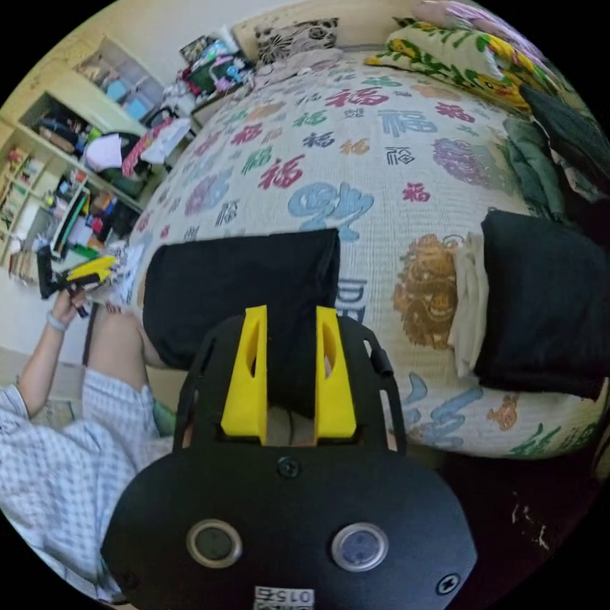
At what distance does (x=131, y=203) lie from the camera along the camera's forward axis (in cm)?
146.7

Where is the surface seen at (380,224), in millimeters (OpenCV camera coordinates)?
(119, -126, 290)

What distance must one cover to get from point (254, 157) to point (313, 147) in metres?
0.18

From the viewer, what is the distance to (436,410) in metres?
0.20

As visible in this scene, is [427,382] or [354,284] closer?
[427,382]

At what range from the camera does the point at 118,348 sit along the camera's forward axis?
0.35 m

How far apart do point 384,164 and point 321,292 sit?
0.29m

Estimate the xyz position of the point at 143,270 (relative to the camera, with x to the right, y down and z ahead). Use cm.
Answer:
(-51.5, -11.7, 50.8)

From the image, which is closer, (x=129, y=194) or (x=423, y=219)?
(x=423, y=219)

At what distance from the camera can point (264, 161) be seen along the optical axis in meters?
0.44

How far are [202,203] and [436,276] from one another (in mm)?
585

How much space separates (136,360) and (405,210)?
2.172 feet

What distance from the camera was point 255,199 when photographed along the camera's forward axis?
1.319 feet

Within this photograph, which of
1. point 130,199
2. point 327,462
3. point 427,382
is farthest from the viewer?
point 130,199

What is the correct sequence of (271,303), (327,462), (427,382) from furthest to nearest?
(271,303)
(427,382)
(327,462)

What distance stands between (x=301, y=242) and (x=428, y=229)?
0.20m

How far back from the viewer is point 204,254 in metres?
0.39

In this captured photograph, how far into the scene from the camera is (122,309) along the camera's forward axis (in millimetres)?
495

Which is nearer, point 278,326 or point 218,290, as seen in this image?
point 278,326

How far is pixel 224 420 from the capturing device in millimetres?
57

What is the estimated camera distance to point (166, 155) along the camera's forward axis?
91.5cm

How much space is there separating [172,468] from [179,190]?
2.753 feet

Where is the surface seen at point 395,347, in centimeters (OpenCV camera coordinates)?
(11.6, 5.3, 23.8)
